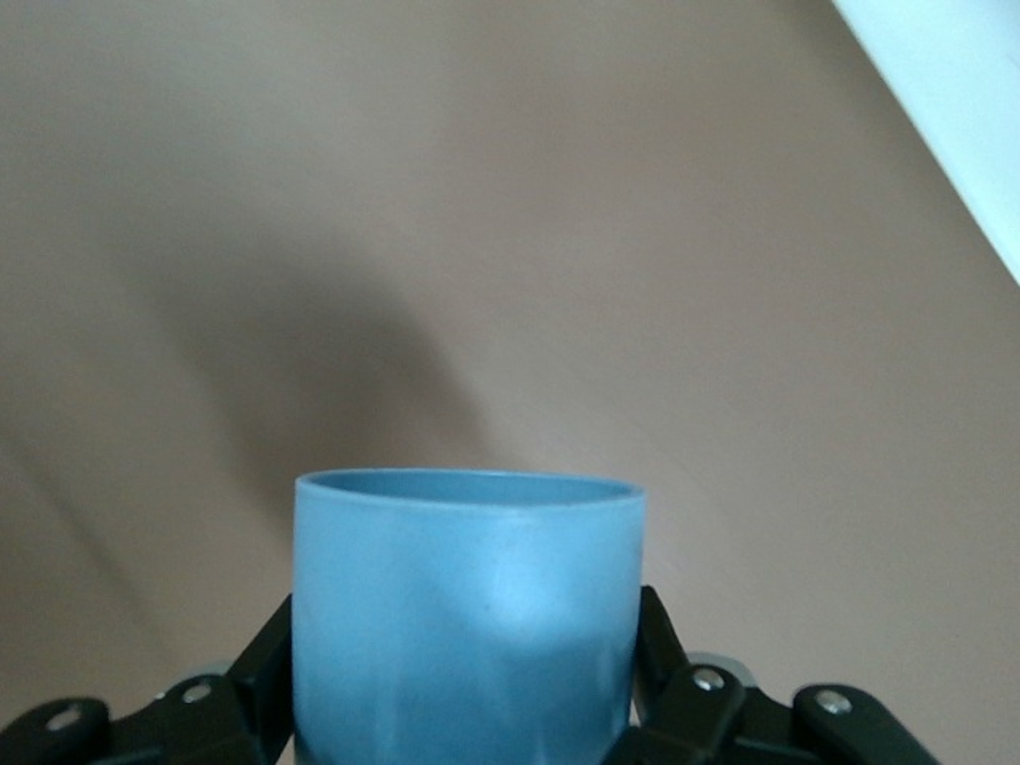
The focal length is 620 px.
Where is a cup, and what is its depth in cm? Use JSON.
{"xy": [466, 617], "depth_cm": 10.3}
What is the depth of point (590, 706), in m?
0.114
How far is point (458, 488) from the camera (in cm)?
17.9
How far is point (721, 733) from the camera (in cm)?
9.4
